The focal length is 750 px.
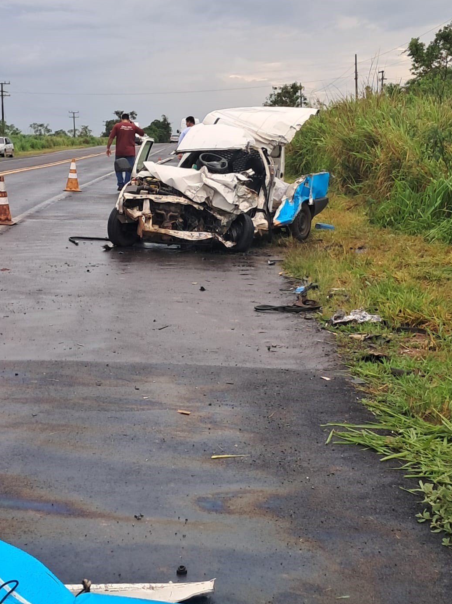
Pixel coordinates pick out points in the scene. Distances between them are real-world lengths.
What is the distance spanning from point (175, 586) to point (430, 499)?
1.49 metres

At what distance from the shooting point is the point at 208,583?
9.38ft

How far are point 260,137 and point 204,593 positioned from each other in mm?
10571

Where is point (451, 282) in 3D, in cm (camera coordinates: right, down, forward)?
(272, -23, 902)

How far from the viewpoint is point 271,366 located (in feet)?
19.4

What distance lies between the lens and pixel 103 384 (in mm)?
5295

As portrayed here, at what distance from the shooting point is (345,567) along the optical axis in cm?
310

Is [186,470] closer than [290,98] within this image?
Yes

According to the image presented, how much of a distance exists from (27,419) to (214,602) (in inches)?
85.8

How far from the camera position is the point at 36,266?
10.00 meters

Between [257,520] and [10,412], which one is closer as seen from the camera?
[257,520]

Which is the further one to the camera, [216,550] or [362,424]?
[362,424]

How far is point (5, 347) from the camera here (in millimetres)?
6138

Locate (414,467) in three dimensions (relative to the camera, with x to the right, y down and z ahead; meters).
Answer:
(1.04, 0.91, 4.12)

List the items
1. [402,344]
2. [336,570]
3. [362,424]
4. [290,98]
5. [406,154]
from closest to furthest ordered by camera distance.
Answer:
[336,570], [362,424], [402,344], [406,154], [290,98]

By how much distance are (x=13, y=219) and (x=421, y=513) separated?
489 inches

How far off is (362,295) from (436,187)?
5.86m

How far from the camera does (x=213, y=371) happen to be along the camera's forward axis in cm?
571

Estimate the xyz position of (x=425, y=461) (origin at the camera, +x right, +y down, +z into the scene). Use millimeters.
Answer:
(1105, 880, 4138)

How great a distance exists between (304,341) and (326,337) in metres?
0.25

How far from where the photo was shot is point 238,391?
530cm

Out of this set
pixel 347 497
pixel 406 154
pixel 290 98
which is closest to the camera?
pixel 347 497

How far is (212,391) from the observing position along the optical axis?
17.3 ft
